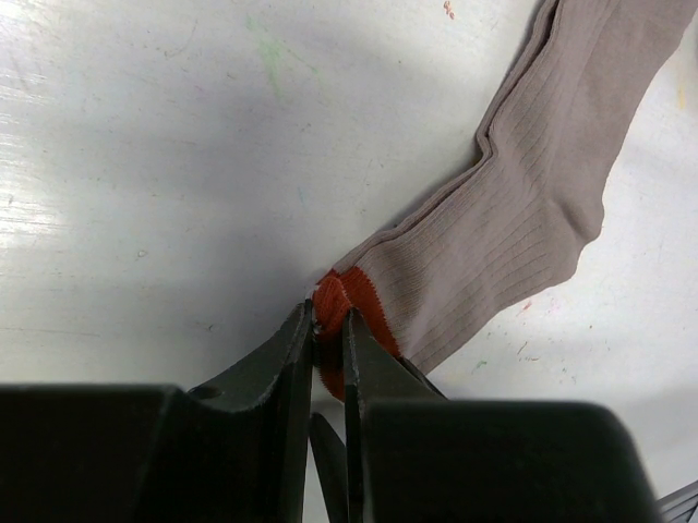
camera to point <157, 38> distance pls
10.6 cm.
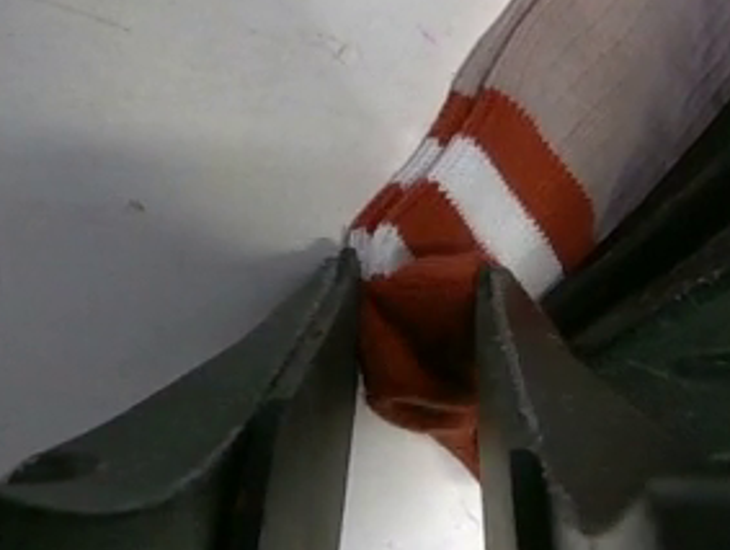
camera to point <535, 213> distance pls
17.3 cm.
